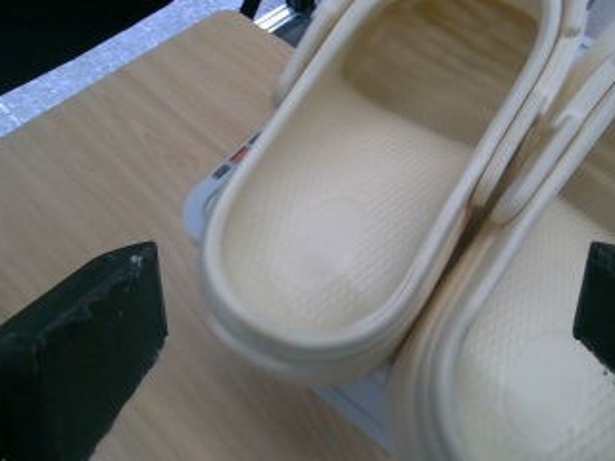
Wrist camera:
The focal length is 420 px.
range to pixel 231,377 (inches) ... 13
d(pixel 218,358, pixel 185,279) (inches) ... 3
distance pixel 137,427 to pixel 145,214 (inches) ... 7
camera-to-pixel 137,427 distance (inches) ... 12
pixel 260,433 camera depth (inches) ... 12
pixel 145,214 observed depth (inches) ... 16
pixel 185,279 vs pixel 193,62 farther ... pixel 193,62
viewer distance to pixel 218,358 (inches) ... 13
